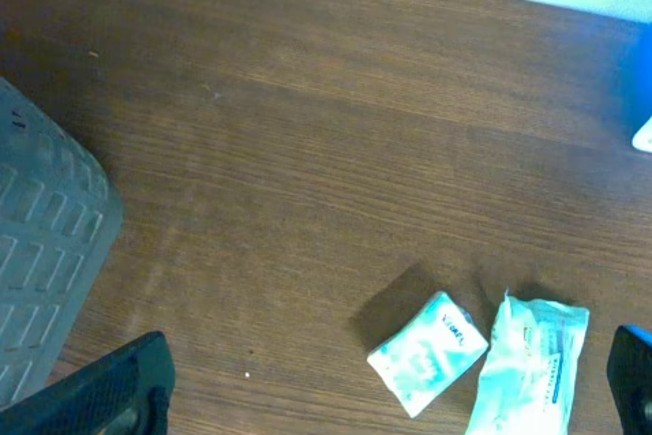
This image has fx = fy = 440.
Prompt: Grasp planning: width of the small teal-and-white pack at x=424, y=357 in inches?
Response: 2.0 in

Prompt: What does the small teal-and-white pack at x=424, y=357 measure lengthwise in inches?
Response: 3.0 in

